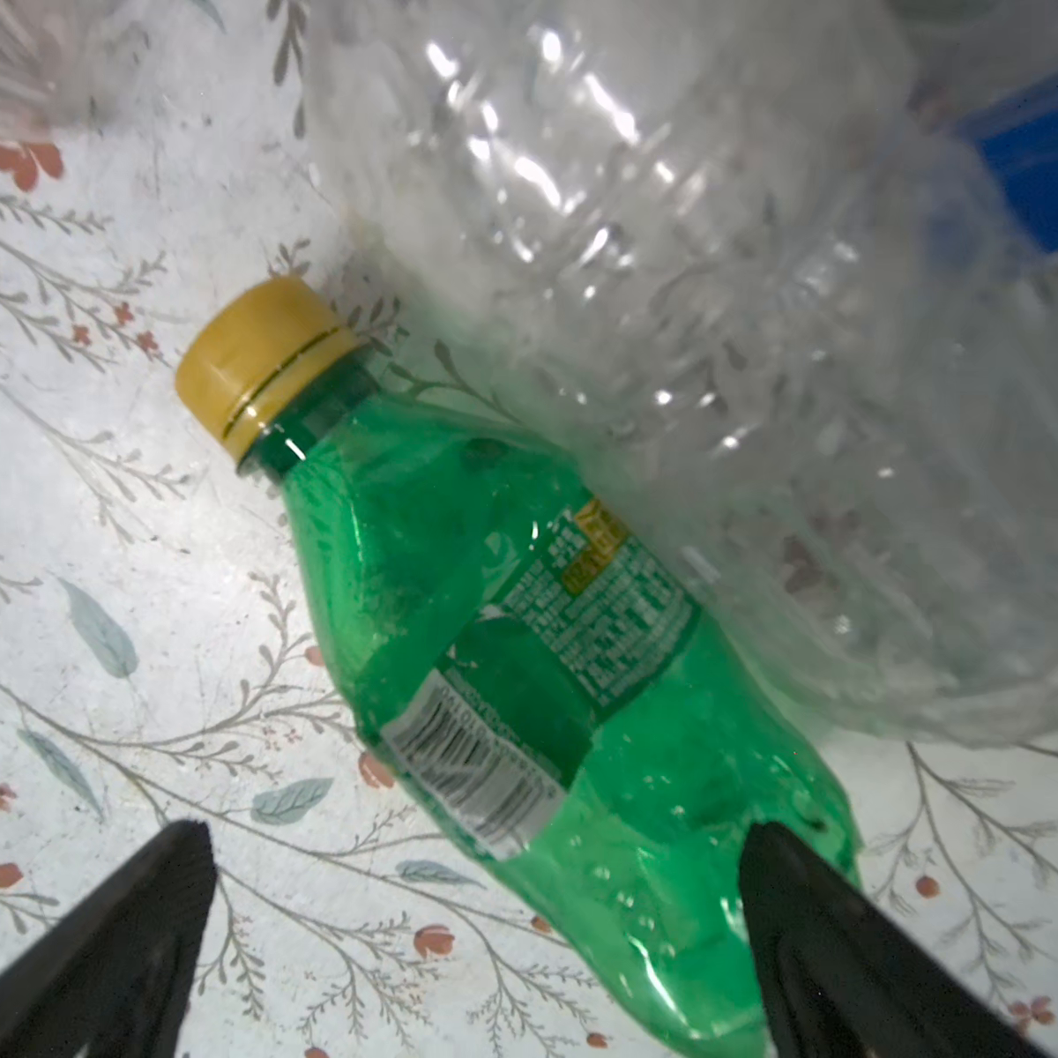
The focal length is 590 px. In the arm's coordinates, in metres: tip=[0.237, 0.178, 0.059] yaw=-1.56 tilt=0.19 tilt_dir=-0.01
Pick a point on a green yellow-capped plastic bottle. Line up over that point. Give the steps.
Green yellow-capped plastic bottle: pixel (540, 659)
Going straight down, the gripper lands at: (471, 831)
Offset right in the picture ≈ 0.012 m
Offset up in the picture ≈ 0.023 m
Picture right, in the arm's axes = (cos(yaw), sin(yaw)) = (cos(-1.56), sin(-1.56)) = (0.011, -1.000)
Picture up, in the arm's axes = (-sin(yaw), cos(yaw)) = (1.000, 0.011)
Move = offset right × picture right + offset up × picture up = 0.012 × (0.011, -1.000) + 0.023 × (1.000, 0.011) = (0.023, -0.012) m
Target = tip + move = (0.237, 0.178) + (0.023, -0.012) = (0.260, 0.166) m
Length of the move = √(0.023² + (-0.012)²) = 0.026 m
Lined up before the move (within 0.02 m)? 0.026 ≥ 0.02, so no
